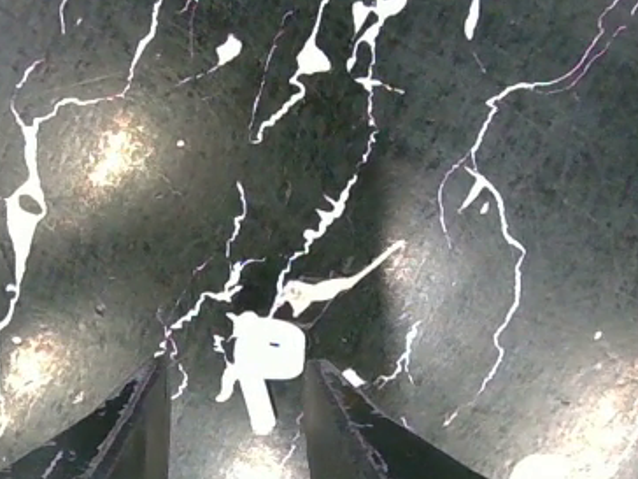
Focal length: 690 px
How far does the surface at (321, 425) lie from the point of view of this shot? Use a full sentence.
The distance from the camera to the surface at (321, 425) is 4.5in.
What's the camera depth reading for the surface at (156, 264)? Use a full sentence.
The depth at the surface at (156, 264) is 7.0in.
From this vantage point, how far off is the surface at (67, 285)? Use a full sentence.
The surface at (67, 285) lies at roughly 7.1in from the camera.
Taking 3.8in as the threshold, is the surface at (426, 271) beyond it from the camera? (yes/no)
yes
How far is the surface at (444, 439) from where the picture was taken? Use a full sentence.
The z-distance from the camera to the surface at (444, 439) is 7.3in.
